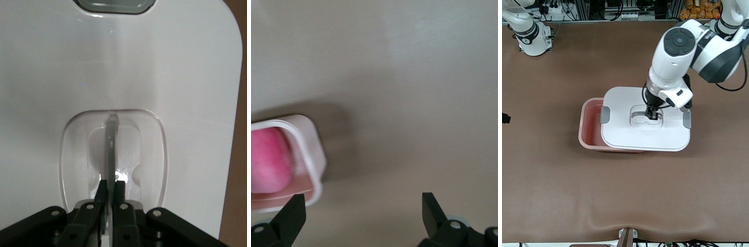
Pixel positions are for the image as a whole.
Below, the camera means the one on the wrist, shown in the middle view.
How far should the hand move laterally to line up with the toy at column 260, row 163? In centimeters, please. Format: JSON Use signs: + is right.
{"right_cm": -27.3}
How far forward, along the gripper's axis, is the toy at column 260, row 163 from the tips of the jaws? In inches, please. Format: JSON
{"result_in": 12.5}
